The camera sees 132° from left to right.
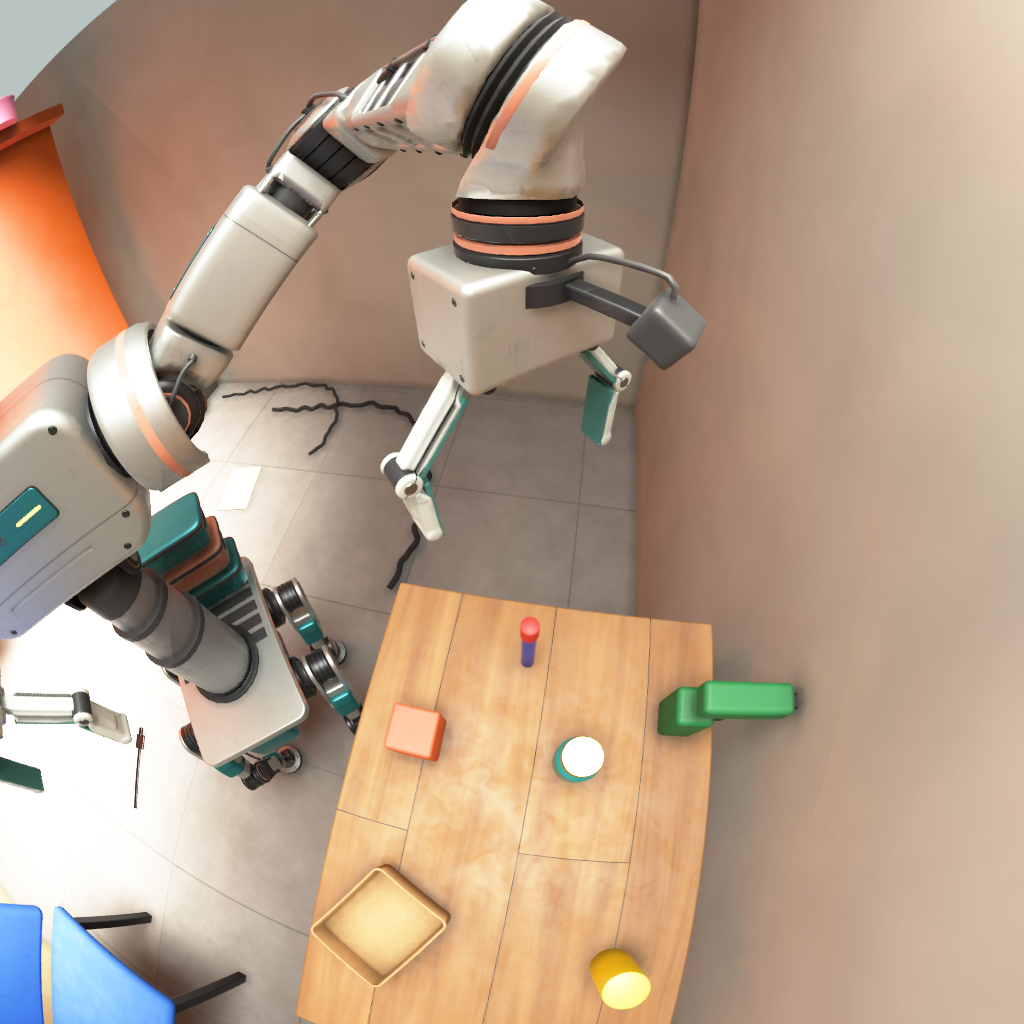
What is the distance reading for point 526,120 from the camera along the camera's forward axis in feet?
0.38

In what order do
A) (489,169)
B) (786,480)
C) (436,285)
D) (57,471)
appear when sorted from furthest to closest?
1. (786,480)
2. (57,471)
3. (436,285)
4. (489,169)

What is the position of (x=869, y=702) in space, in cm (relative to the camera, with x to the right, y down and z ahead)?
(32.8, 17.5, 28.9)

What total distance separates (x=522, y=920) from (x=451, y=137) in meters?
0.69

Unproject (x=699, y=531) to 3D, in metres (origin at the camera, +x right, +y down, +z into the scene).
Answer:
(0.413, 0.043, 0.923)

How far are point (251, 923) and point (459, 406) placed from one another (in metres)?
1.72

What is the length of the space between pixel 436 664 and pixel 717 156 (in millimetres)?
1293

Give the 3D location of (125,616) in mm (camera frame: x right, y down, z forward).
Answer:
(-634, 172, 524)

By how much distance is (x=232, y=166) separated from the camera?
1285mm

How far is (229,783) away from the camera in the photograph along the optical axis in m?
1.12

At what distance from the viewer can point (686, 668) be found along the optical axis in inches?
22.52

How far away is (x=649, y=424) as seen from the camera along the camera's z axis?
169.3cm

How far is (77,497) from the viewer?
0.34 m

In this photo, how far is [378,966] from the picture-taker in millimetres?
326

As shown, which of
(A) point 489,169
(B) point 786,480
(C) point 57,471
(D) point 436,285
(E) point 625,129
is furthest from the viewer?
(E) point 625,129

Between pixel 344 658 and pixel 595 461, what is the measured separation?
1312 mm

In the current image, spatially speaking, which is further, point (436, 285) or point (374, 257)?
point (374, 257)

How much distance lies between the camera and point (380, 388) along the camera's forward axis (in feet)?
7.50

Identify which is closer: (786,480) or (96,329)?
(786,480)

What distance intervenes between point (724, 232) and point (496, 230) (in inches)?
38.10

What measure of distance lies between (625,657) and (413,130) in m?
0.61

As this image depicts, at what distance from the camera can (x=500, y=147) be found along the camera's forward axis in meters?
0.13

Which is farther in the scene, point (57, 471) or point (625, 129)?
point (625, 129)
